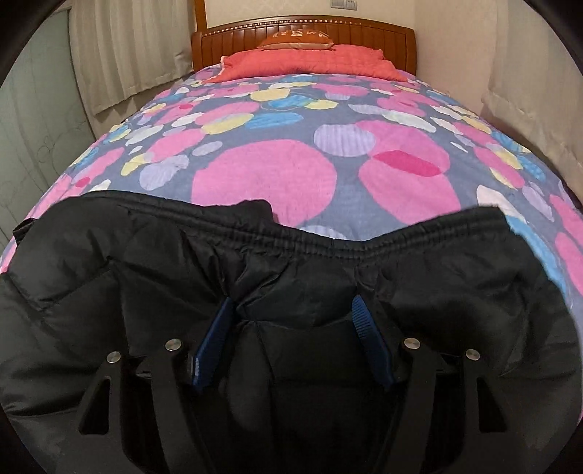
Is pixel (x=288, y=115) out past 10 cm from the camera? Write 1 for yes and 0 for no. 1
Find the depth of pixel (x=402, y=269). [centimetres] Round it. roughly 13 cm
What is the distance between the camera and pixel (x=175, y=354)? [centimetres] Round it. roughly 6 cm
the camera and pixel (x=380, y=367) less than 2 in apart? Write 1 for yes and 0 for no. 0
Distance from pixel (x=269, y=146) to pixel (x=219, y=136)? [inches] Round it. roughly 4 in
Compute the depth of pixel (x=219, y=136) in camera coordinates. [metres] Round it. roughly 0.31 m
